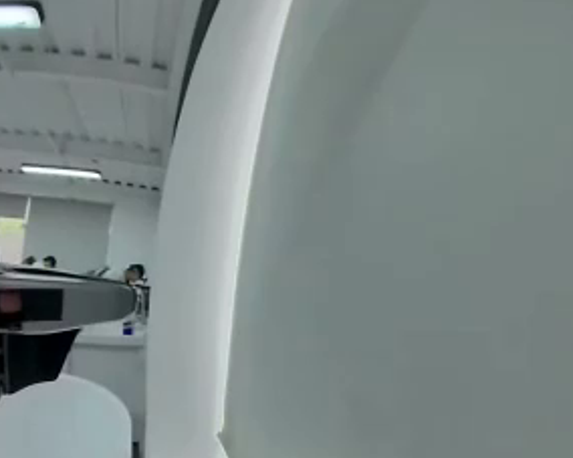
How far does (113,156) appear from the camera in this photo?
339.4cm

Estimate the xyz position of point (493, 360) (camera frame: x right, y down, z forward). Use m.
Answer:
(0.108, 0.063, 0.126)

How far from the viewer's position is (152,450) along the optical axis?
55.1cm

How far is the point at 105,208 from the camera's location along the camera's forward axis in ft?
13.037

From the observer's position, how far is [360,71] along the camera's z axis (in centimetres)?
34.3

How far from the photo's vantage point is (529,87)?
5.88 inches

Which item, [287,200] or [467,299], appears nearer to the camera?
[467,299]

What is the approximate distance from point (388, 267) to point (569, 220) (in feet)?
0.434

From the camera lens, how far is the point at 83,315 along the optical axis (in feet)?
0.572

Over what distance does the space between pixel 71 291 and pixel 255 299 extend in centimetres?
36.5

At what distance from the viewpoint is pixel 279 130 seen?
22.64 inches

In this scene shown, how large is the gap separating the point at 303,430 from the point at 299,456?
3.5 centimetres

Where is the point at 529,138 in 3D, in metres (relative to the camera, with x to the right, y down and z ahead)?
(0.131, -0.059, 0.143)

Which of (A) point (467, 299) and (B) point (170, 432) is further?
(B) point (170, 432)

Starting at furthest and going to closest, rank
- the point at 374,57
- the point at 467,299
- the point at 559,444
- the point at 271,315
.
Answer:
the point at 271,315 → the point at 374,57 → the point at 467,299 → the point at 559,444

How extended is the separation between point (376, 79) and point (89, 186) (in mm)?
4445

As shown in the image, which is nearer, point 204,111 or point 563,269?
point 563,269

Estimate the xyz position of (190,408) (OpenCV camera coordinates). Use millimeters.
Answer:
(-228, 384, 593)

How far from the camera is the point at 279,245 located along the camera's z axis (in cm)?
45.1

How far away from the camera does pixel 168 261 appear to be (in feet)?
2.091

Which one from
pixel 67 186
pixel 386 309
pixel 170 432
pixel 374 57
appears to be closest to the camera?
pixel 386 309

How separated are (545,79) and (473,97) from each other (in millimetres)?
52

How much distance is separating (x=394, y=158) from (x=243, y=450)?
0.520m
